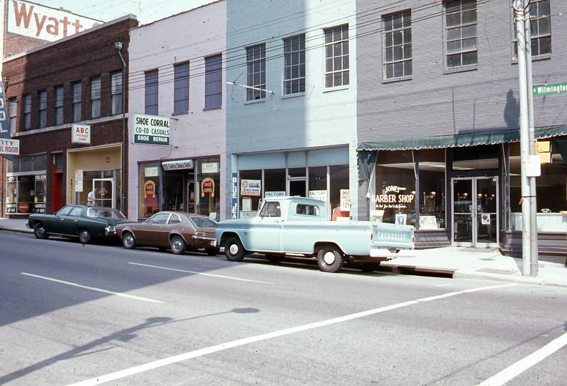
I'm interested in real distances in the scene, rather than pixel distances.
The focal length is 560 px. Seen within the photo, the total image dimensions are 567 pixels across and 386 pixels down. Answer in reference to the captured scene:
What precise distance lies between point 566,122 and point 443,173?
158 inches

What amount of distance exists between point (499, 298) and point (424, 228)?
27.4 ft

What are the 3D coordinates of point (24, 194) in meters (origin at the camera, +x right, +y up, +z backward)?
(-16.05, -0.10, -34.38)

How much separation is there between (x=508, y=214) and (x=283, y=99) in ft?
31.0

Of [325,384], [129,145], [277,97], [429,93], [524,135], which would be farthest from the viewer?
[129,145]

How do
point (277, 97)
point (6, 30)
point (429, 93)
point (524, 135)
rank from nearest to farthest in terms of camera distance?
1. point (524, 135)
2. point (429, 93)
3. point (277, 97)
4. point (6, 30)

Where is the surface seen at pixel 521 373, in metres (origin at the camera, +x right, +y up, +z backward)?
(2.31, -1.76, -5.41)

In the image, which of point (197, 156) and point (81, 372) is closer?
point (81, 372)

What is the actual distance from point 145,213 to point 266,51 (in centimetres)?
1036

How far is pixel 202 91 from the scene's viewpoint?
24688 mm

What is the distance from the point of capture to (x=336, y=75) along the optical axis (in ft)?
66.8

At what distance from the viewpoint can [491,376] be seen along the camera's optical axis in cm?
532

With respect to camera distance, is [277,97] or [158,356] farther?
[277,97]

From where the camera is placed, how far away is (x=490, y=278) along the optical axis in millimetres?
12828

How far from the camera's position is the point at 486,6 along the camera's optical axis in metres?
17.1

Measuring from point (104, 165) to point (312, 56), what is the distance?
1459 centimetres

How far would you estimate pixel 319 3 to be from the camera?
20.8m

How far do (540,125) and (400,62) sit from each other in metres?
5.13

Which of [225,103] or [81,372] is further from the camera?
[225,103]

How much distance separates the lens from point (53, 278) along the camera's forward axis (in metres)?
11.2

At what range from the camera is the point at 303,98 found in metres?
21.1

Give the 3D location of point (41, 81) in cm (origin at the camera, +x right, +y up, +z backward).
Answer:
(-1449, 667, -3331)

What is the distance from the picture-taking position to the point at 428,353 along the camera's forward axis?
612 centimetres
